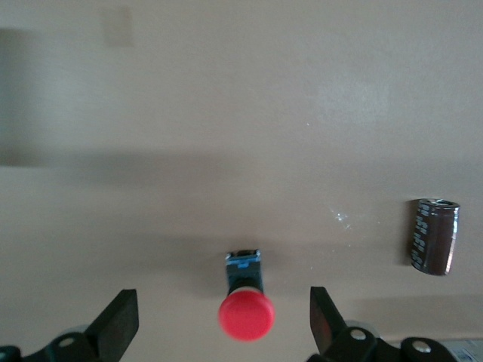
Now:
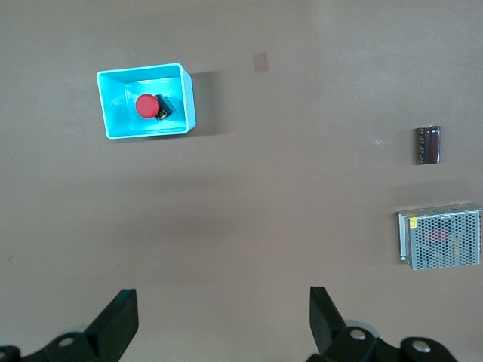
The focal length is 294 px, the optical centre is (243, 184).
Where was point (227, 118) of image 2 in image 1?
[43, 136]
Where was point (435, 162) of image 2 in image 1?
[442, 271]
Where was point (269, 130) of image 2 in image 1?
[129, 171]
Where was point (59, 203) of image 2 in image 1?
out of view
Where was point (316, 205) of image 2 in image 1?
[216, 322]
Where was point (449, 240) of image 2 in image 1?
out of view
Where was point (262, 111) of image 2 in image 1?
[117, 131]
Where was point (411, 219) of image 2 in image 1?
out of view
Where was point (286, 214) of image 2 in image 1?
[157, 334]
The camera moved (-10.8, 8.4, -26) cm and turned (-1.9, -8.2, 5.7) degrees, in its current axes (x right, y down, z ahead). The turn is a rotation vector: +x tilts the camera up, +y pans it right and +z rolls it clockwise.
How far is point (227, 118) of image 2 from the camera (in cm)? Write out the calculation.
Same point in image 1: (43, 136)
Lens distortion: small
Without the rotation = (43, 136) rotated by (1.9, 8.2, -5.7) degrees = (95, 147)
Parallax in x = 95 - 227 = -132 px
Pixels from centre = 95 - 243 = -148 px
Depth = (focal length * move right - pixels from centre * move ahead) / parallax = (294 * (-10.8) - (-148) * (-26)) / (-132) = (-3175.2 - 3848) / (-132) = -7023.2 / (-132) = 53.2 cm
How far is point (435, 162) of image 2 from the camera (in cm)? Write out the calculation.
Same point in image 1: (442, 271)
Lens distortion: small
Without the rotation = (442, 271) rotated by (1.9, 8.2, -5.7) degrees = (517, 246)
Parallax in y = 246 - 162 = 84 px
Pixels from centre = 246 - 184 = 62 px
Depth = (focal length * move down - pixels from centre * move ahead) / parallax = (294 * 8.4 - 62 * (-26)) / 84 = (2469.6 - (-1612)) / 84 = 4081.6 / 84 = 48.6 cm
